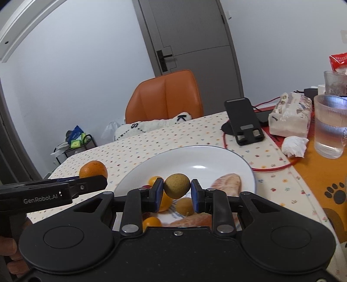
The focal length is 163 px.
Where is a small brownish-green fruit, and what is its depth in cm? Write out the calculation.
Pixel: (177, 186)
Endpoints: (165, 193), (188, 178)
Apparent span = sqrt((188 - 165)**2 + (193 - 178)**2) = 27 px
Physical span ~ 2.3 cm
Depth = focal length * physical span / apparent span = 163 * 2.3 / 27 = 13.9 cm
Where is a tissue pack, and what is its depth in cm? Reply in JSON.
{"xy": [291, 115], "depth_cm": 25.8}
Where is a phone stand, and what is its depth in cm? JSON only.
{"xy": [245, 121], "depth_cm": 33.7}
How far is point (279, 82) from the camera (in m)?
0.90
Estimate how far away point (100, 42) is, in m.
1.39
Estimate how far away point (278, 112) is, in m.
0.28
